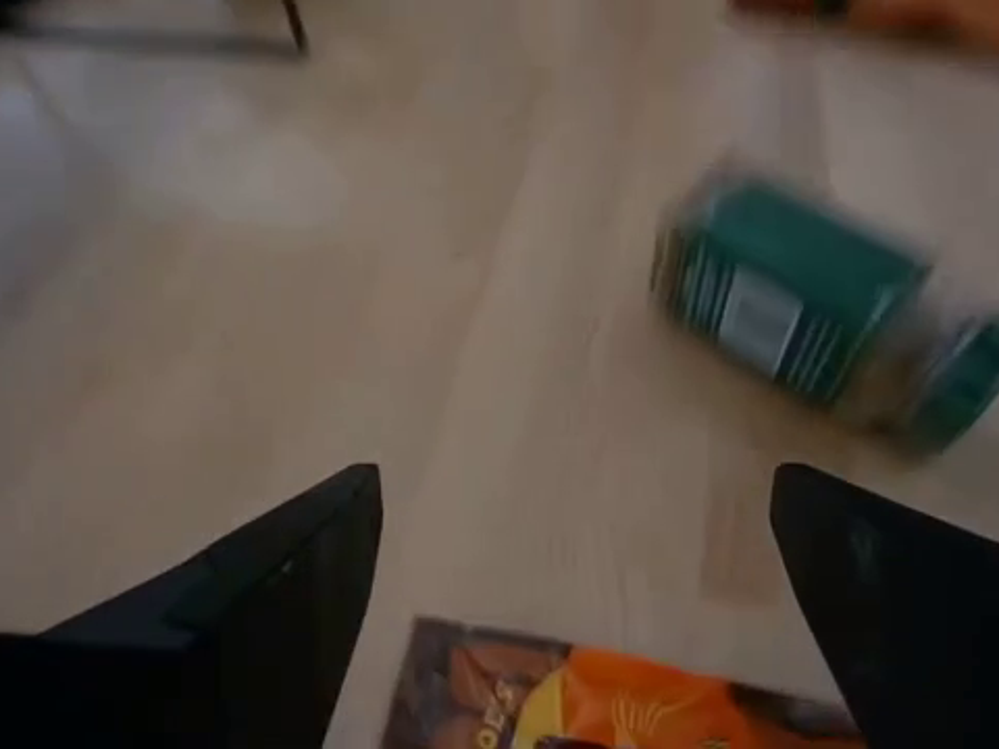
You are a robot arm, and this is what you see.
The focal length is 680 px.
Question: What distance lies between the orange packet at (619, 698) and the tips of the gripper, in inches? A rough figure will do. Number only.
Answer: 3

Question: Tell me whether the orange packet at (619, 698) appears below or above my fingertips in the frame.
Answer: below

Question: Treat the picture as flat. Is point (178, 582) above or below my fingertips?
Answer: below

